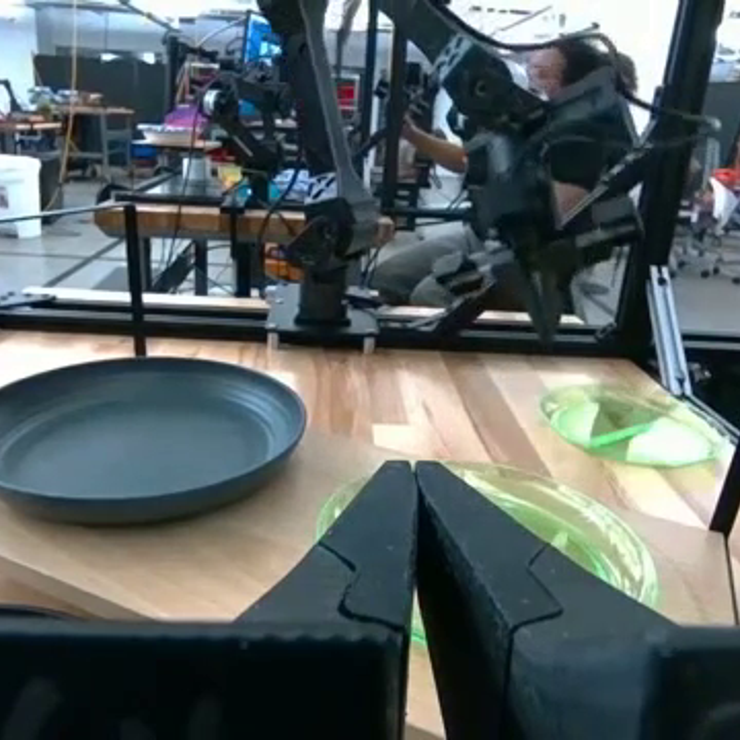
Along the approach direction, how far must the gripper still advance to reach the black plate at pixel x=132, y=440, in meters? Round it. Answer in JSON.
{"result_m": 0.29}
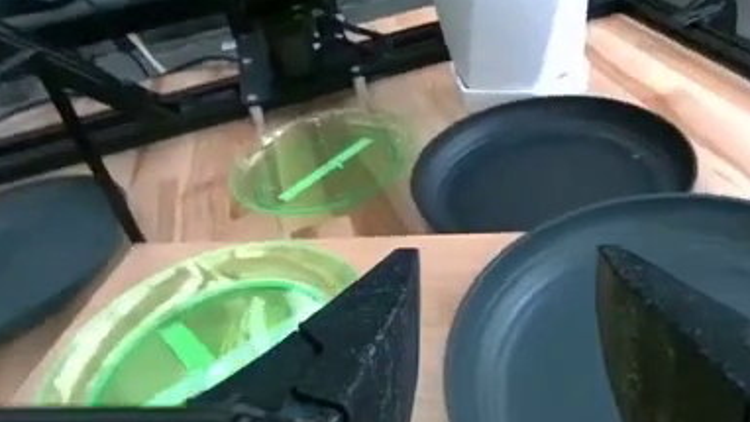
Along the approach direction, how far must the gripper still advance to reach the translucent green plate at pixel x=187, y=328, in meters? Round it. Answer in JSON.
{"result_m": 0.18}
